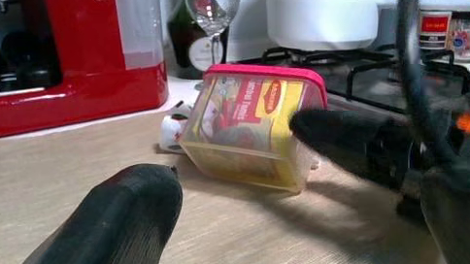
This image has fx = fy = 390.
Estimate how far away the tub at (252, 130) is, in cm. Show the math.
Physical size ~ 8.4 cm
Endpoints: (240, 182), (268, 66)
Size in the image = sqrt((268 - 240)**2 + (182 - 66)**2) = 119 px
Distance from the camera = focal length * physical size / size in the image = 390 * 8.4 / 119 = 27.5 cm
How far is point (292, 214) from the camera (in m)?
0.243
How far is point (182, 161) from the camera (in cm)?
32.1
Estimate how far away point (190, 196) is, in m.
0.264
